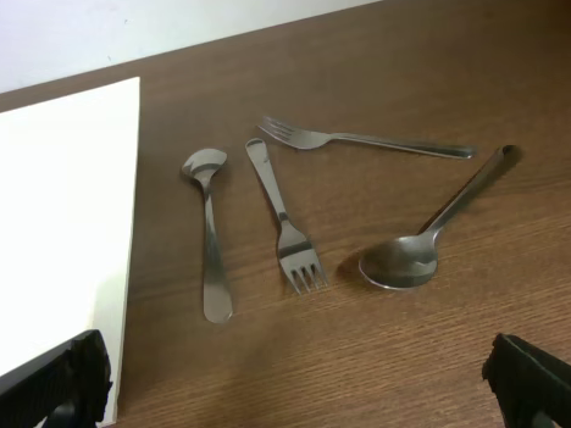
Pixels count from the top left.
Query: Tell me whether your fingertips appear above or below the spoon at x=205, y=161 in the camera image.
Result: below
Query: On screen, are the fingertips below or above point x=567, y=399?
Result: above
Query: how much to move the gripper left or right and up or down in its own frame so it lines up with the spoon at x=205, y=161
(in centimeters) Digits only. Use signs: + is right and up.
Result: (-8.8, -4.4)
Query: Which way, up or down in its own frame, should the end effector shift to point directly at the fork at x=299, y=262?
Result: down
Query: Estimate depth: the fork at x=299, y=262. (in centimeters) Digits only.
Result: 27.6
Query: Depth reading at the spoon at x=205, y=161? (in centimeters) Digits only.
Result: 37.0
